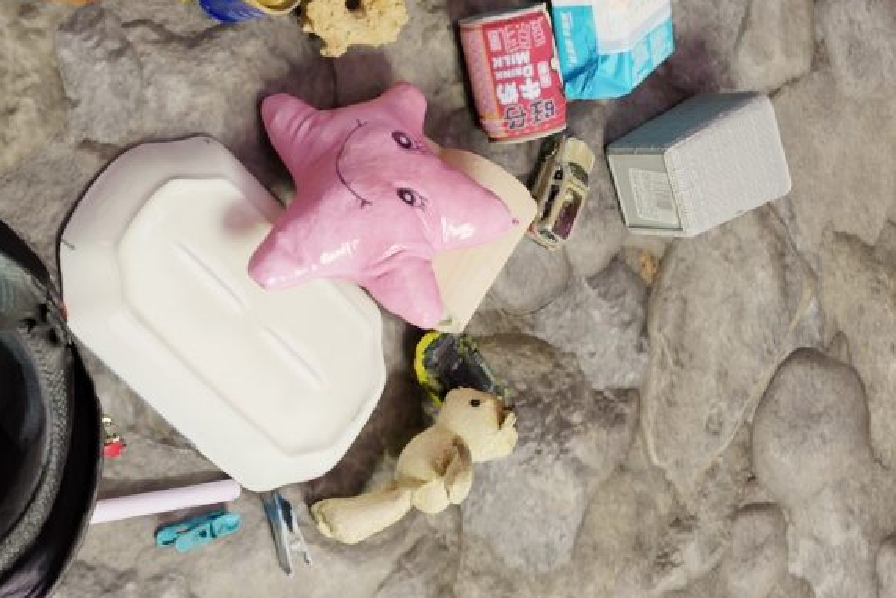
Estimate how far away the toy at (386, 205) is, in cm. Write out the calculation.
Edge pixels: (275, 223), (525, 222)
Real size ≈ 16.4 cm
Size in the image = √((525 - 275)² + (223 - 222)²) = 250 px
Focal length ≈ 1440 px
Distance = focal length · real size / size in the image = 1440 · 16.4 / 250 = 94.5 cm
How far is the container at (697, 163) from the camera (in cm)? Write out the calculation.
Edge pixels: (618, 201), (778, 128)
Real size ≈ 14.2 cm
Size in the image = √((778 - 618)² + (201 - 128)²) = 176 px
Distance = focal length · real size / size in the image = 1440 · 14.2 / 176 = 116.2 cm
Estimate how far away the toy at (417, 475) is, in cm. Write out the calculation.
Edge pixels: (335, 542), (503, 403)
Real size ≈ 15.0 cm
Size in the image = √((503 - 335)² + (542 - 403)²) = 218 px
Distance = focal length · real size / size in the image = 1440 · 15.0 / 218 = 99.1 cm
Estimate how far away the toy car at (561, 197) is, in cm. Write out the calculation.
Edge pixels: (578, 137), (536, 241)
Real size ≈ 8.6 cm
Size in the image = √((578 - 536)² + (241 - 137)²) = 112 px
Distance = focal length · real size / size in the image = 1440 · 8.6 / 112 = 110.6 cm
